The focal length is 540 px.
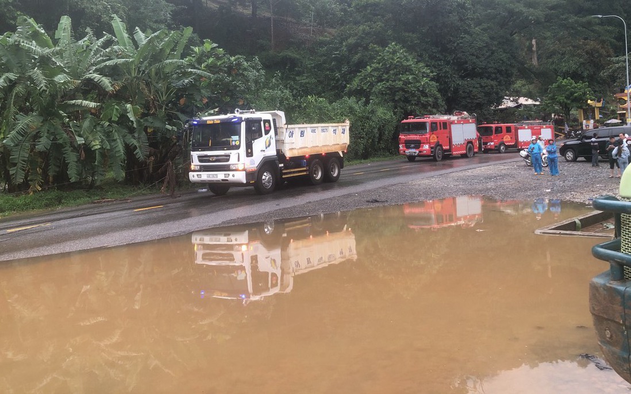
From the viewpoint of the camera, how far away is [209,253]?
9391mm

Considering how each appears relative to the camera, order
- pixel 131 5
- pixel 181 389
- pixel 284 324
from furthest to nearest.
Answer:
pixel 131 5, pixel 284 324, pixel 181 389

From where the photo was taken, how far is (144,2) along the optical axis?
109 feet

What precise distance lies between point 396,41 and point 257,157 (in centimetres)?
2587

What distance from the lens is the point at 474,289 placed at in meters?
6.77

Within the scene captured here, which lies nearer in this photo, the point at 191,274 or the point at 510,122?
the point at 191,274

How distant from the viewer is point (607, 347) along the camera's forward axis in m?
2.82

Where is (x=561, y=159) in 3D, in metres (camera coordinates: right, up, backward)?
(12.45, 1.91, -27.41)

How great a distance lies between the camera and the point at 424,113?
3588 cm

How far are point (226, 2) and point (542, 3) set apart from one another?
32.1 metres

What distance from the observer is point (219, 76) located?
21.3 m

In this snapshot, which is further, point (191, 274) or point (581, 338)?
point (191, 274)

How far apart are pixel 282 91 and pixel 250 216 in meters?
16.9

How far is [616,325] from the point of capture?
2.74m

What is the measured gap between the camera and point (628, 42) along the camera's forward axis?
2207 inches

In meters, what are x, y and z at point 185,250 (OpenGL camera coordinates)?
(-2.34, -0.95, -9.70)

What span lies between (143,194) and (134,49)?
198 inches

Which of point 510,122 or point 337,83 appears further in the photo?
point 510,122

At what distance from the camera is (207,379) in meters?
4.68

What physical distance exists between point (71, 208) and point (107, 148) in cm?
214

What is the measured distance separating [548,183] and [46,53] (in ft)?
52.1

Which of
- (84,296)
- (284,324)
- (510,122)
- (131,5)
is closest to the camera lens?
(284,324)

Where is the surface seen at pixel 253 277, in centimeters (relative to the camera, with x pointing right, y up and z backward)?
(-89, -117, -783)
